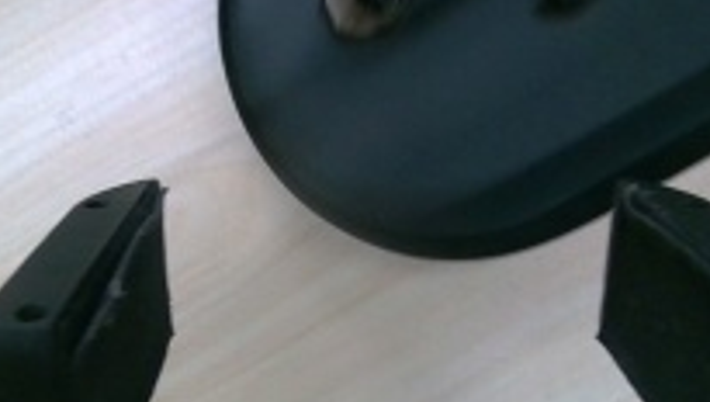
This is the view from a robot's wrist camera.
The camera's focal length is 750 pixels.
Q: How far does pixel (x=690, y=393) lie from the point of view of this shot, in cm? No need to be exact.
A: approx. 9 centimetres
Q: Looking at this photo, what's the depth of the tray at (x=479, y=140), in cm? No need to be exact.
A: approx. 26 centimetres
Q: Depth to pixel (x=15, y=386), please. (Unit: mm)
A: approx. 68 millimetres
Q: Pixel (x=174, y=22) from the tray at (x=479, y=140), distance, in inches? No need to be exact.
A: approx. 4 inches
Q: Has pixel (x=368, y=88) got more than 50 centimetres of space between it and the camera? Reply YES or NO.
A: NO
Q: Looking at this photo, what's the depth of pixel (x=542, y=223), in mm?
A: approx. 269 millimetres
